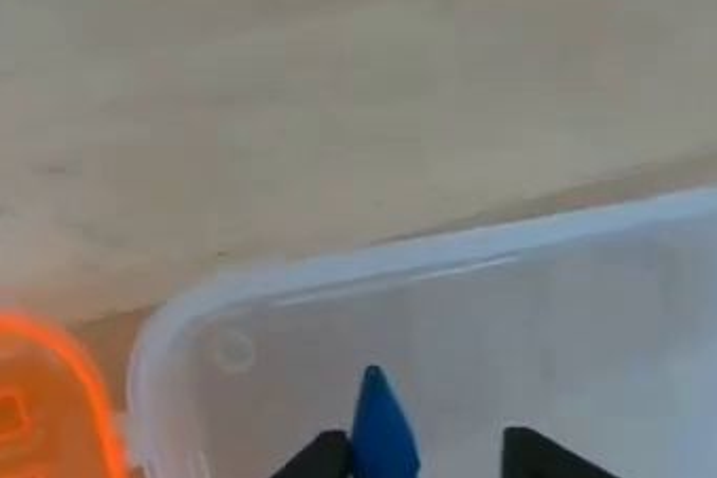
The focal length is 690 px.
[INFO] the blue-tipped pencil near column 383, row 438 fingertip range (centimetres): 1.3
